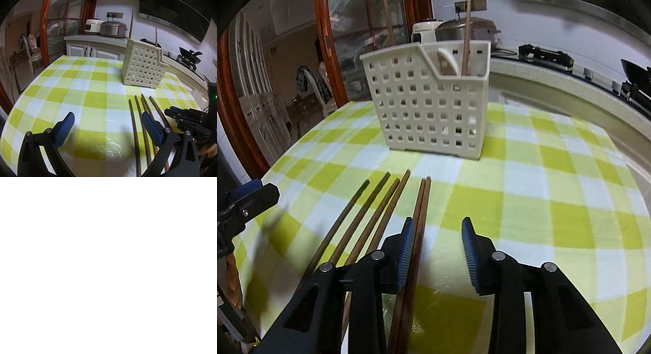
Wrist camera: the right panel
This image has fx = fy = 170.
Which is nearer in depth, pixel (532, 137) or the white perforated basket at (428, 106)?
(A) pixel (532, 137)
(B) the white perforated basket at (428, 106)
(B) the white perforated basket at (428, 106)
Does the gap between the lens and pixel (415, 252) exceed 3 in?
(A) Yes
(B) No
(A) Yes
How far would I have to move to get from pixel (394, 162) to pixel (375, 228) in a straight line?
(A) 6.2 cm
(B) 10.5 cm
(B) 10.5 cm
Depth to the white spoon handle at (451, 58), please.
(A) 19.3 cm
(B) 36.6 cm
(A) 19.3 cm
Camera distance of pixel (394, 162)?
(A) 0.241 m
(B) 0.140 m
(A) 0.241 m
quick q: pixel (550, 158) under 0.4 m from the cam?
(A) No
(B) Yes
(B) Yes
